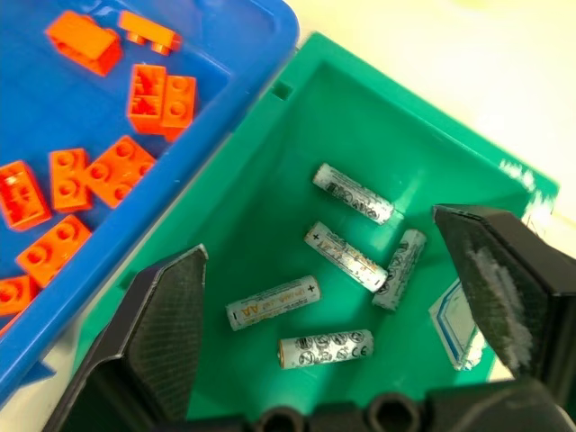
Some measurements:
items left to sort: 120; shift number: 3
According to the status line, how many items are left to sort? 120 items
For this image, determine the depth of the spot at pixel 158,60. about 21.3 cm
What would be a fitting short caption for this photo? Sorting bricks and batteries
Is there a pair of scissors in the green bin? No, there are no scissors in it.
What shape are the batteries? Cylindrical
